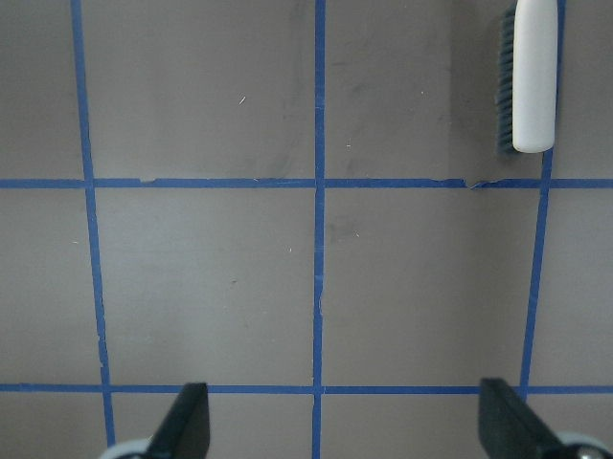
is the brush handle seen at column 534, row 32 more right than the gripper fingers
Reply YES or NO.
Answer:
YES
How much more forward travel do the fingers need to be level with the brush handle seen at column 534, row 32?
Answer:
about 24.5 centimeters
